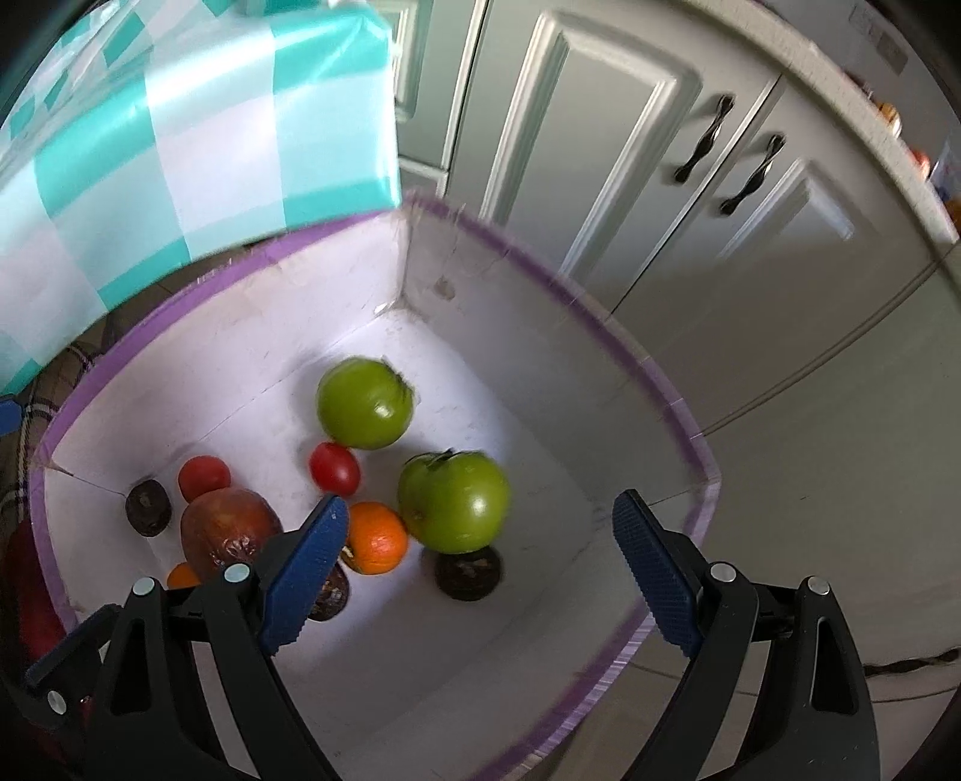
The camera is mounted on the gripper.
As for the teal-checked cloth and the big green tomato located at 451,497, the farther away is the big green tomato.
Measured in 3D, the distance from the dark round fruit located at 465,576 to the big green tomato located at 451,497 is 58 mm.
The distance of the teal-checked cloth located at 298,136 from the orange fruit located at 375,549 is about 199 mm.
